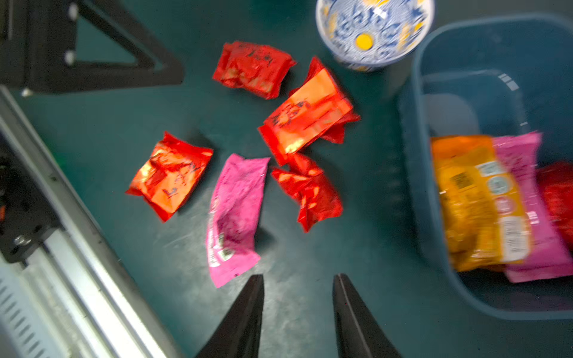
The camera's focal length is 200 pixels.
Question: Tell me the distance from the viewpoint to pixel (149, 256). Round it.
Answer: Roughly 25 centimeters

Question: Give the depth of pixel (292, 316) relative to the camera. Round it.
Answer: Roughly 23 centimeters

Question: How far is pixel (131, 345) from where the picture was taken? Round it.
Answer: Roughly 23 centimeters

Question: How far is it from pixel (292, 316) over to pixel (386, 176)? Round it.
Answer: Roughly 19 centimeters

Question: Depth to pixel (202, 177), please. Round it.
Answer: Roughly 26 centimeters

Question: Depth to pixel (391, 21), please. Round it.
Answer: Roughly 26 centimeters

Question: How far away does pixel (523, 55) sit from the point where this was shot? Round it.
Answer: Roughly 21 centimeters

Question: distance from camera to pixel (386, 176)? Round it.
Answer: Roughly 25 centimeters

